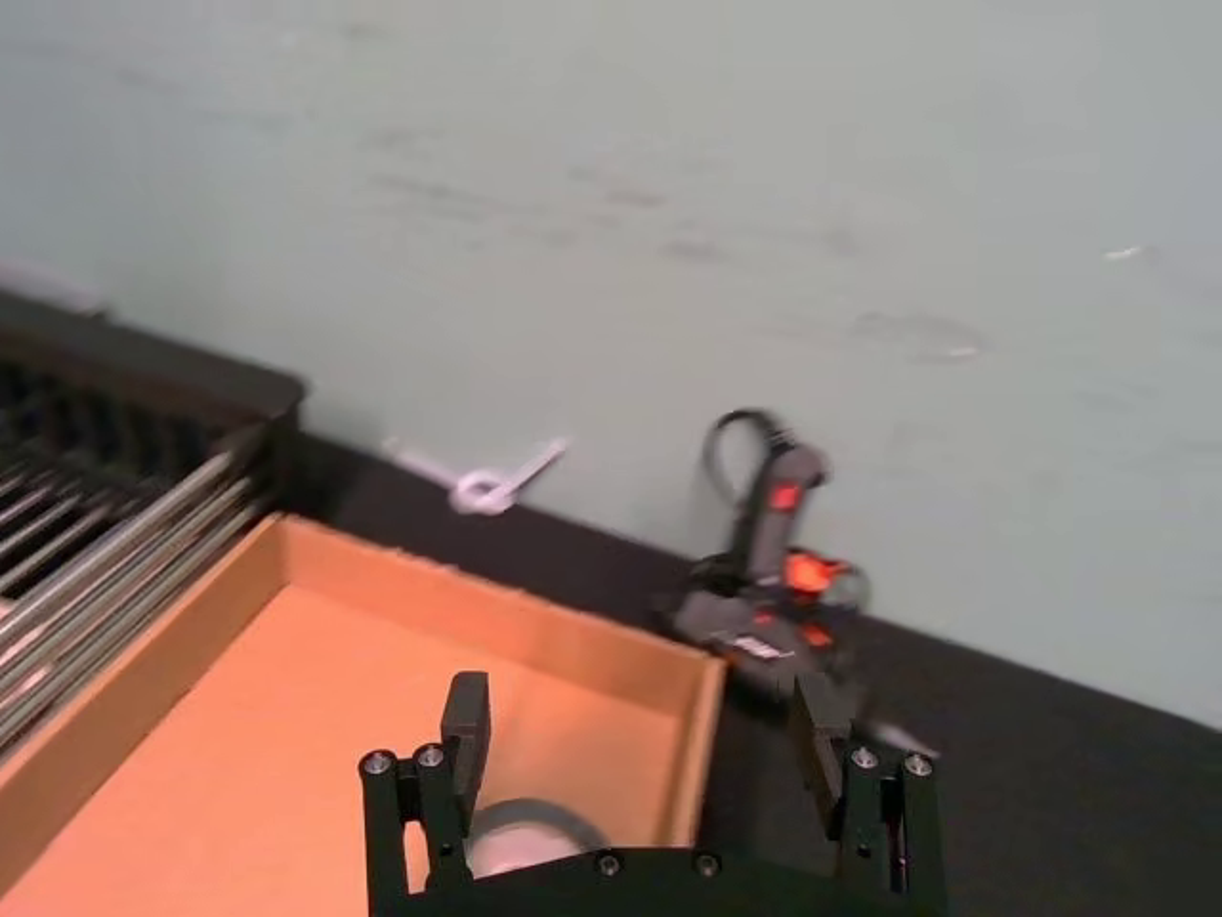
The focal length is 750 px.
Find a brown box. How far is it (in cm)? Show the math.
Location: (193, 788)
Opposite edges: (54, 718), (717, 712)
Size in the image = √((717 − 54)² + (718 − 712)²) = 663 px
Physical size ≈ 21.8 cm
Distance = focal length × physical size ÷ size in the image = 750 × 21.8 ÷ 663 = 24.7 cm
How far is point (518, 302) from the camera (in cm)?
35.5
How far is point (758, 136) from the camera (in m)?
0.285
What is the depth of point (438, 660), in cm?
32.4
